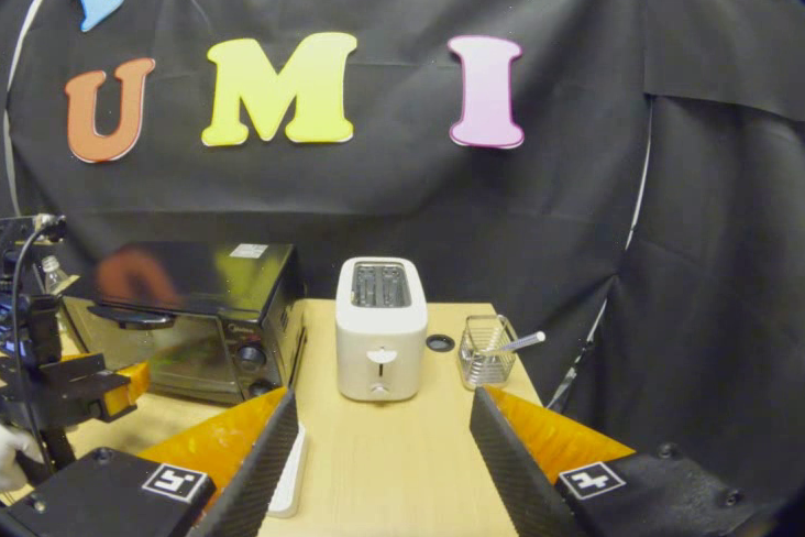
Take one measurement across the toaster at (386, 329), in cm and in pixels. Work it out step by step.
True span ~ 10.7 cm
Edge pixels: (337, 329), (427, 329)
Apparent span = 427 - 337 = 90 px
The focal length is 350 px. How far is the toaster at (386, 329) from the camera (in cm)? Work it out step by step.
Depth = focal length * true span / apparent span = 350 * 10.7 / 90 = 41.6 cm
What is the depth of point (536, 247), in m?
0.752
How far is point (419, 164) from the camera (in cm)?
70.4
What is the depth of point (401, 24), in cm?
59.2
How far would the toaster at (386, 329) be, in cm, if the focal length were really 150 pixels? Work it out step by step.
Depth = focal length * true span / apparent span = 150 * 10.7 / 90 = 17.8 cm
